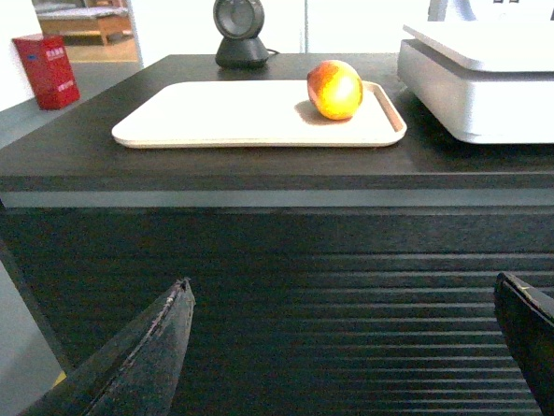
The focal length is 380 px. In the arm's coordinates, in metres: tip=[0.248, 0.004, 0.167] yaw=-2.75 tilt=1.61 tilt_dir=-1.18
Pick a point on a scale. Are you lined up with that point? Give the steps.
Scale: at (504, 104)
Spot straight below the gripper: below the picture
Error right in the picture ≈ 0.158 m
Error up in the picture ≈ 0.239 m
Picture right, in the arm's axes = (cos(yaw), sin(yaw)) = (cos(-2.75), sin(-2.75)) = (-0.924, -0.382)
Picture up, in the arm's axes = (-sin(yaw), cos(yaw)) = (0.382, -0.924)
Move = error right · picture right + error up · picture up = 0.158 · (-0.924, -0.382) + 0.239 · (0.382, -0.924) = (-0.055, -0.281) m
Target = tip + move = (0.248, 0.004) + (-0.055, -0.281) = (0.193, -0.277) m
Length of the move = √((-0.055)² + (-0.281)²) = 0.286 m
Lined up (within 0.02 m)? 0.286 ≥ 0.02, so no
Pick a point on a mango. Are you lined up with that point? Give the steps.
Mango: at (335, 89)
Spot straight below the gripper: below the picture
Error right in the picture ≈ 0.023 m
Error up in the picture ≈ 0.337 m
Picture right, in the arm's axes = (cos(yaw), sin(yaw)) = (cos(-2.75), sin(-2.75)) = (-0.924, -0.382)
Picture up, in the arm's axes = (-sin(yaw), cos(yaw)) = (0.382, -0.924)
Move = error right · picture right + error up · picture up = 0.023 · (-0.924, -0.382) + 0.337 · (0.382, -0.924) = (0.107, -0.320) m
Target = tip + move = (0.248, 0.004) + (0.107, -0.320) = (0.355, -0.316) m
Length of the move = √(0.107² + (-0.320)²) = 0.337 m
Lined up (within 0.02 m)? 0.337 ≥ 0.02, so no
